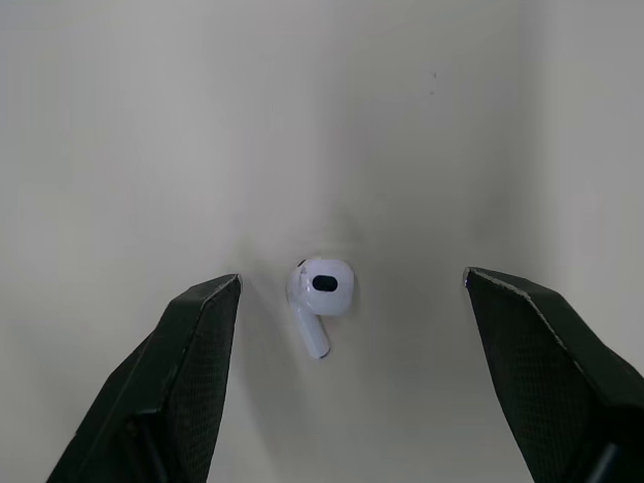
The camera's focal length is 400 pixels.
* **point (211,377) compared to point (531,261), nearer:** Point (211,377).
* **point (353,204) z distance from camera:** 0.109m.
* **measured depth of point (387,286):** 0.115m.
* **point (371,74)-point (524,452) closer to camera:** Point (524,452).
